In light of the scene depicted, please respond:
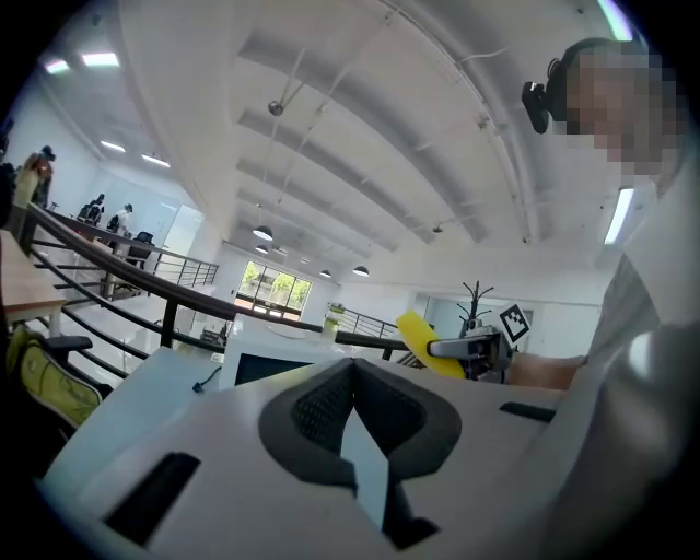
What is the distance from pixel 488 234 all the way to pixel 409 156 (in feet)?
9.051

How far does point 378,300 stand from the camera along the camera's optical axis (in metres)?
5.982

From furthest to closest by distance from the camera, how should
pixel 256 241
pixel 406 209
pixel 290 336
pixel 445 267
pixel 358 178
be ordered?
pixel 256 241, pixel 445 267, pixel 406 209, pixel 358 178, pixel 290 336

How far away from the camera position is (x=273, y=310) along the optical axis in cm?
703.1

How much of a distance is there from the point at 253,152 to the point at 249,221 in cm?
392.7

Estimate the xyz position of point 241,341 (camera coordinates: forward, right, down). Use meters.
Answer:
(0.390, -0.304, 0.174)

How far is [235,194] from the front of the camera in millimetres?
4347

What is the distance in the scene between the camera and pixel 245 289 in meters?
6.691

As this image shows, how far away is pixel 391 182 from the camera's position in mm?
3045

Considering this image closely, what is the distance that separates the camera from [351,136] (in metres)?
2.225

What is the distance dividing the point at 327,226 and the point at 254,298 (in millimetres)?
4637

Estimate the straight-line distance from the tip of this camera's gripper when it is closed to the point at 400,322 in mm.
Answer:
167

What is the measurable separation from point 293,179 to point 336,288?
4861mm

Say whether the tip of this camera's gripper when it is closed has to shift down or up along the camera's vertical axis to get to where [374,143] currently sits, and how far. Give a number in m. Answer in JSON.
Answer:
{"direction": "up", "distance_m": 2.273}

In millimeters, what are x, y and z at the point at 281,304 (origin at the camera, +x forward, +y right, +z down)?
(7125, -3171, 1170)

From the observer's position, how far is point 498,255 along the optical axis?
3.265m

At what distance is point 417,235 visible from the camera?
4371mm

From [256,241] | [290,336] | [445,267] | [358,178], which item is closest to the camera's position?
[290,336]

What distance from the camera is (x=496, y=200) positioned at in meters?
2.254

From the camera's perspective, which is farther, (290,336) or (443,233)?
(443,233)

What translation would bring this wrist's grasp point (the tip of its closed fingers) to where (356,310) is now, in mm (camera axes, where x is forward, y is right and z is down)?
(6491, 172, 1211)

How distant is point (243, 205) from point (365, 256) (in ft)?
16.340

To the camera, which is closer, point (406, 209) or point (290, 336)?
point (290, 336)

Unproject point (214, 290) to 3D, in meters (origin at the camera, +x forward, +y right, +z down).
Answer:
(5.997, -5.945, 0.502)

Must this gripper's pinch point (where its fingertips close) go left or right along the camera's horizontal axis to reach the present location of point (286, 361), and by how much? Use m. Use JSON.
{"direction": "left", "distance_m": 0.208}

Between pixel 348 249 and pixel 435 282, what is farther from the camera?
pixel 348 249

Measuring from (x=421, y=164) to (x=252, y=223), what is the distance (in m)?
6.784
